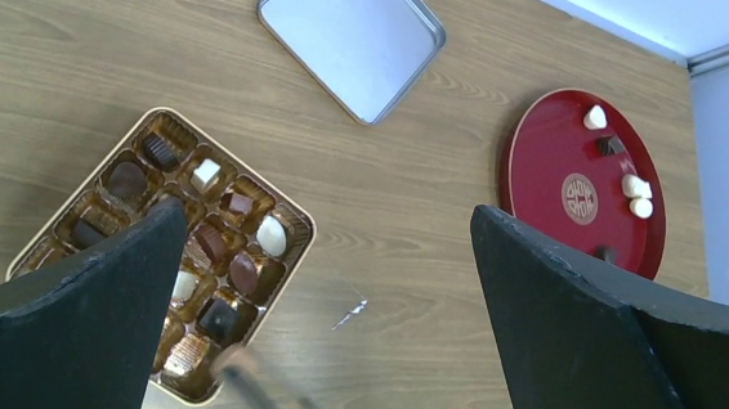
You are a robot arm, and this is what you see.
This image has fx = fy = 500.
What width must the gripper clear to close on the chocolate at [128, 179] (mm)? A rough figure will do. Digits only. Answer: 30
Measure the straight-line distance from the white sweet at [271, 237] to the chocolate at [128, 179]. Use mm. A rough figure will do. Digits only. Answer: 134
